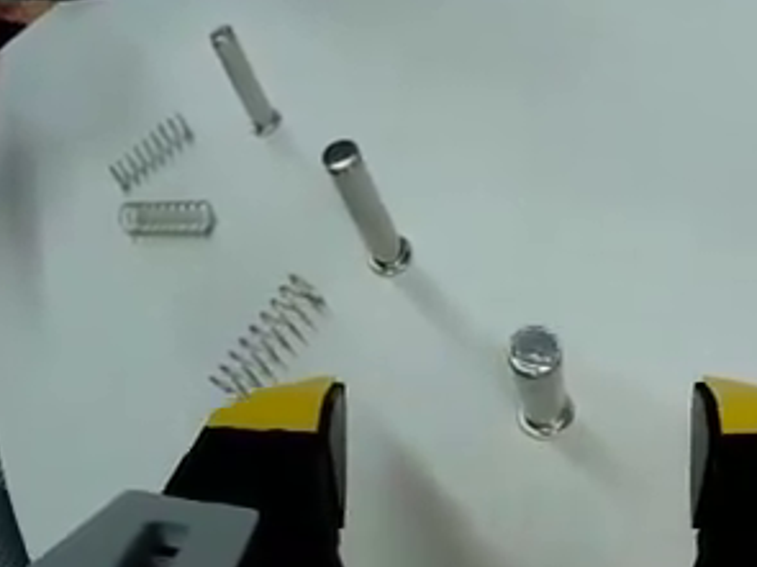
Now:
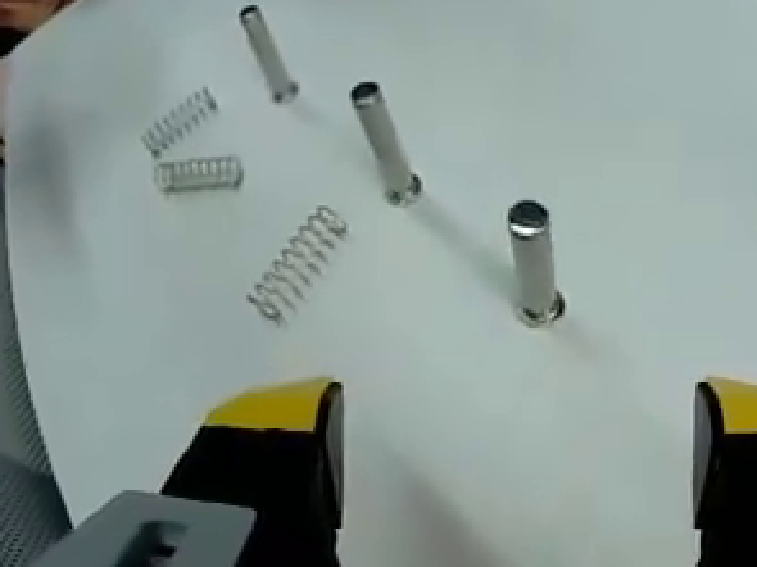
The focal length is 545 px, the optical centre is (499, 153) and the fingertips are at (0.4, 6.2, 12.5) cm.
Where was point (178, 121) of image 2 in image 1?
[150, 152]
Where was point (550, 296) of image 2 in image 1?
[555, 410]
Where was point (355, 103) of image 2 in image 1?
[329, 168]
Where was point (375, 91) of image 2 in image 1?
[354, 152]
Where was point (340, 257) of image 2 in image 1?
[316, 335]
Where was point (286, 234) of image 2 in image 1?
[257, 301]
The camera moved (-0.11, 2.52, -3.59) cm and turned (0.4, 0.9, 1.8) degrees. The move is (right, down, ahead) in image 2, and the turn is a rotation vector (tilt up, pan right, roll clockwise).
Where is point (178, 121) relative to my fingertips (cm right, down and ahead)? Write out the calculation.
Match in image 1: (150, 152)
Lens distortion: too large to triangulate
Estimated depth ≈ 28.8 cm
Right of the camera ≈ -19.4 cm
Down from the camera ≈ -1.9 cm
From the fingertips = (right, down, depth) − fingertips = (-19.4, -1.9, 28.8) − (0.4, 6.2, 12.5) = (-19.8, -8.1, 16.3) cm
Between the fingers? no
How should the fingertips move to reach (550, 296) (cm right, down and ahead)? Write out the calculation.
Match in image 1: (555, 410)
Lens distortion: too large to triangulate
Estimated depth ≈ 17.8 cm
Right of the camera = (x − centre x) × depth / focal length = (550 − 499) × 17.8 / 545 = 1.7 cm
Down from the camera = (y − centre y) × depth / focal length = (296 − 153) × 17.8 / 545 = 4.7 cm
From the fingertips = (right, down, depth) − fingertips = (1.7, 4.7, 17.8) − (0.4, 6.2, 12.5) = (1.3, -1.5, 5.3) cm
Between the fingers? no
